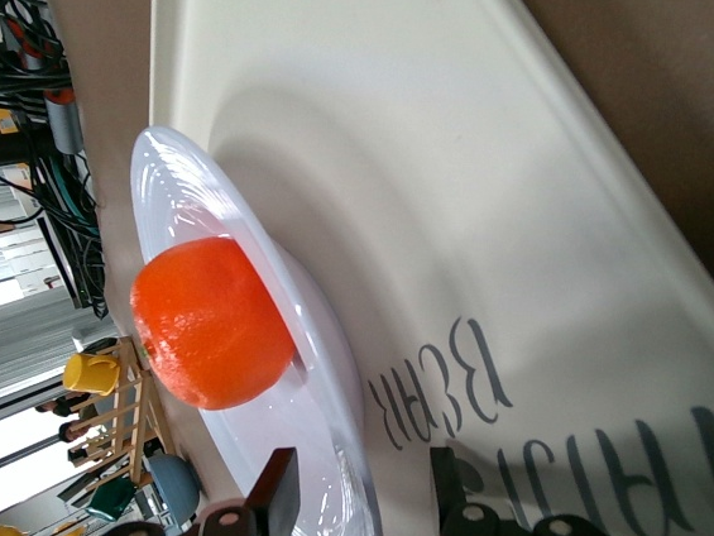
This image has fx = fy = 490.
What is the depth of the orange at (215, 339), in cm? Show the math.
Real size ≈ 7.3 cm
Endpoints: (167, 251), (248, 400)
Size in the image = sqrt((248 - 167)^2 + (400 - 251)^2) = 170 px
Distance = focal length * real size / size in the image = 490 * 7.3 / 170 = 21.0 cm
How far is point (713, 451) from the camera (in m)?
0.09
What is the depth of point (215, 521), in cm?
11.4
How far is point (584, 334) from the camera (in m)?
0.11
